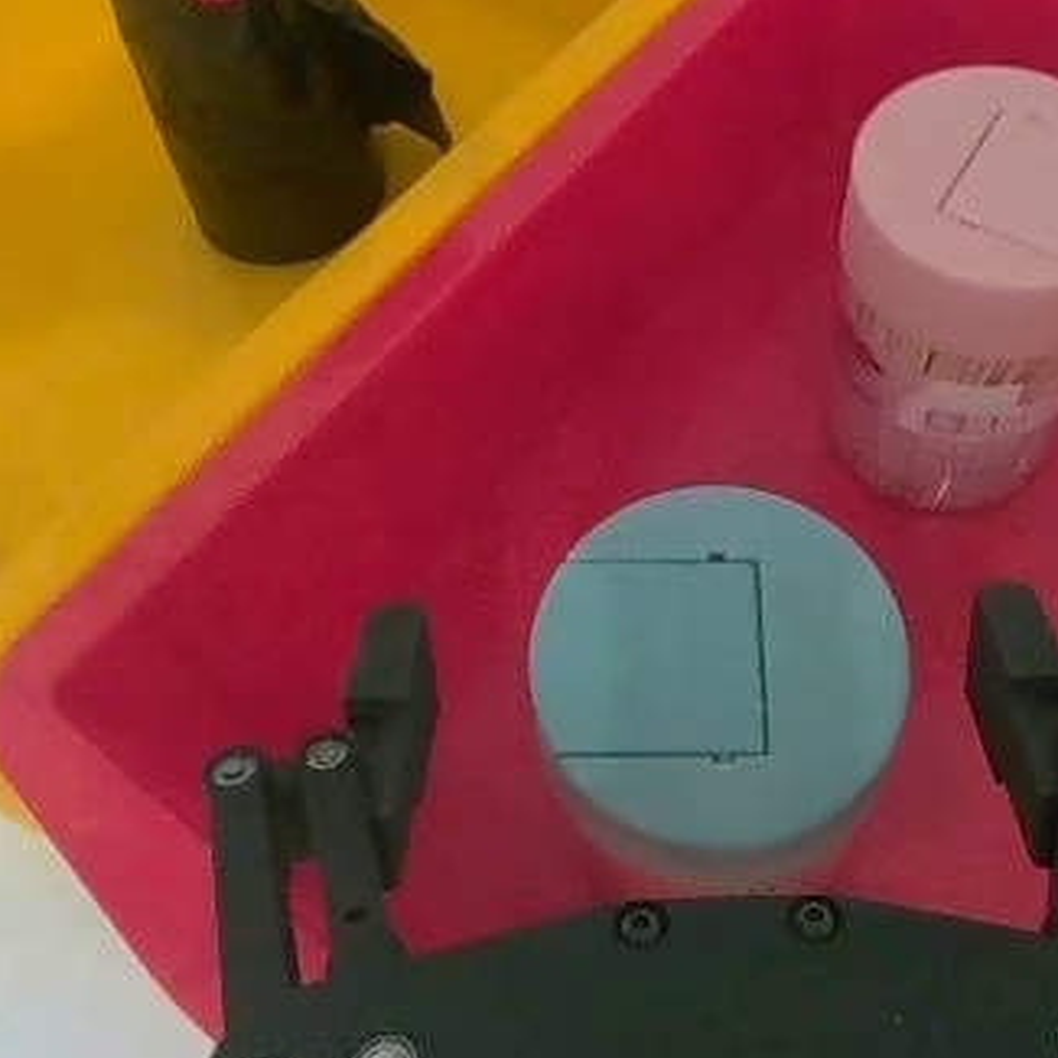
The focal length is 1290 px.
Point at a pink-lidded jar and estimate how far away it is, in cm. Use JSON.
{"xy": [1004, 190], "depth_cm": 20.8}
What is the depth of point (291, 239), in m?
0.300
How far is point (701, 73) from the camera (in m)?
0.255
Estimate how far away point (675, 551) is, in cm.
17.2
